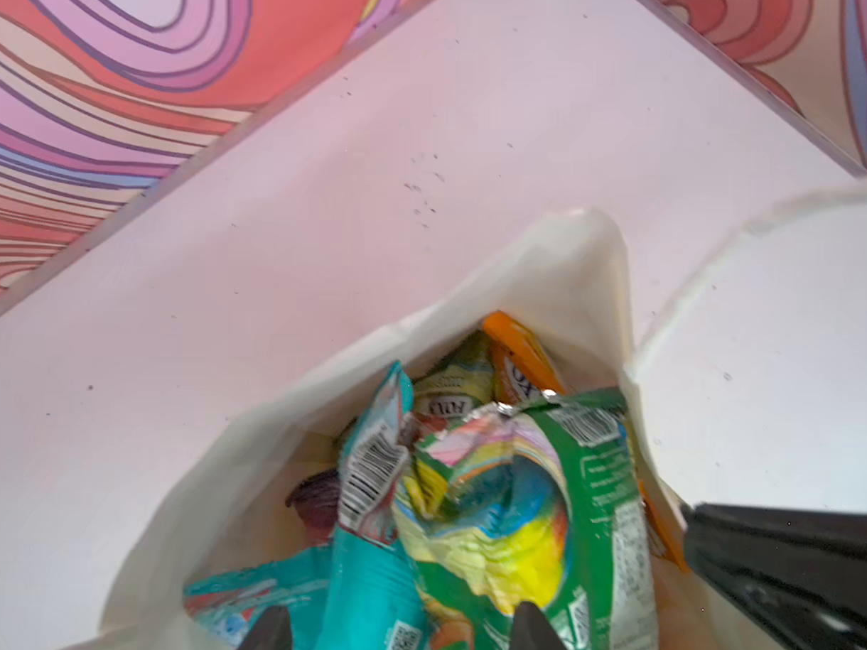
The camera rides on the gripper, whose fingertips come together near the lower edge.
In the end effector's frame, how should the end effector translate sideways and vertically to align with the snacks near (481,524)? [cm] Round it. 3 centimeters to the right; 2 centimeters down.
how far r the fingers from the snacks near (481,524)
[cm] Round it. 6 centimeters.
